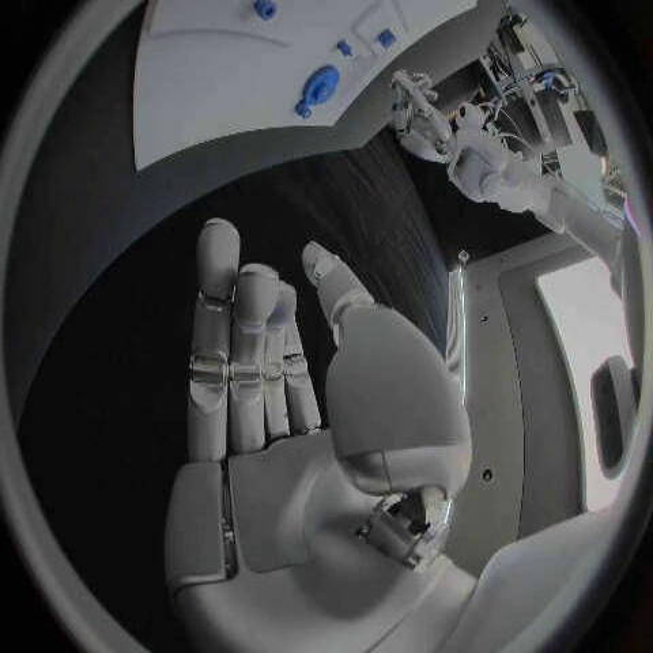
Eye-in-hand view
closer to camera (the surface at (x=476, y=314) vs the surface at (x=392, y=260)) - The surface at (x=392, y=260)
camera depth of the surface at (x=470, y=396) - 1.74 metres
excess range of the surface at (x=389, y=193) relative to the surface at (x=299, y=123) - 1.30 metres
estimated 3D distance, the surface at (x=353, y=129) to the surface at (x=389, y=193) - 1.39 metres
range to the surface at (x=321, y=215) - 0.92 metres
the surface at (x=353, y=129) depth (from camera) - 0.42 metres
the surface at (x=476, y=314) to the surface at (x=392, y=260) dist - 1.88 metres
